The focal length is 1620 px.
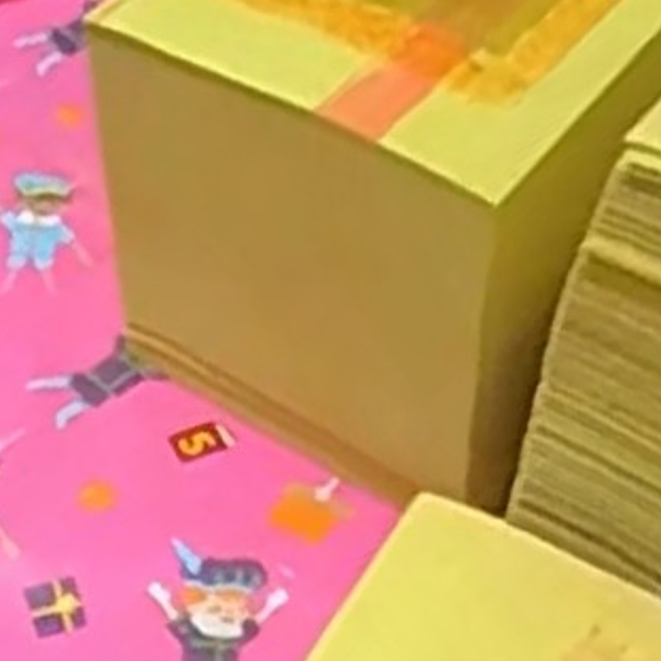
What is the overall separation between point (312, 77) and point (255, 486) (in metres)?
0.158

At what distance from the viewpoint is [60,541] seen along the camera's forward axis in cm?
55.9

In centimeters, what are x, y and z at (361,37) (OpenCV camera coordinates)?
(0.9, -9.0, 51.0)

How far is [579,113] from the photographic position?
49.0 centimetres

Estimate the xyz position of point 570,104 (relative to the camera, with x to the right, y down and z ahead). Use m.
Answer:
(0.071, -0.066, 0.493)

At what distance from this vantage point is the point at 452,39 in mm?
509

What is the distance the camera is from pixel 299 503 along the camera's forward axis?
578 millimetres

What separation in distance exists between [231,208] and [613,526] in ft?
0.571

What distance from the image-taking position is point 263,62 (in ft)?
1.636

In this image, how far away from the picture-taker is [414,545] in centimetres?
46.9

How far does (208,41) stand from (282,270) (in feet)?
0.332

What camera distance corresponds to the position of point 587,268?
44.9 centimetres

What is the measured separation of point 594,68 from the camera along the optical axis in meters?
0.504

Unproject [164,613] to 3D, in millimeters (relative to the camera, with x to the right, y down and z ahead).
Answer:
(-56, 96, 541)

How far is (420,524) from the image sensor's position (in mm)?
475

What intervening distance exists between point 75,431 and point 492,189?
20.3 centimetres
